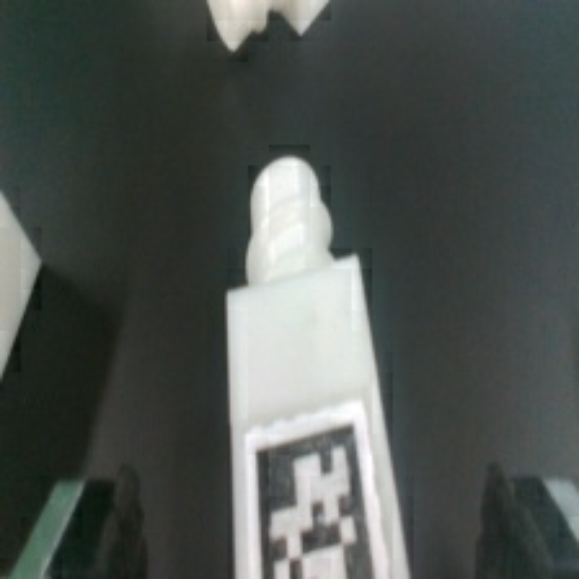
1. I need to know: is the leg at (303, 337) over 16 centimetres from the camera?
No.
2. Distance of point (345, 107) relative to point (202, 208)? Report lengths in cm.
5.5
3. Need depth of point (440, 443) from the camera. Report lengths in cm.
10.6
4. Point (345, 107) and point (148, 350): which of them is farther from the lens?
point (345, 107)
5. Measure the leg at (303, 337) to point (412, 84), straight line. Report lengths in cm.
8.9
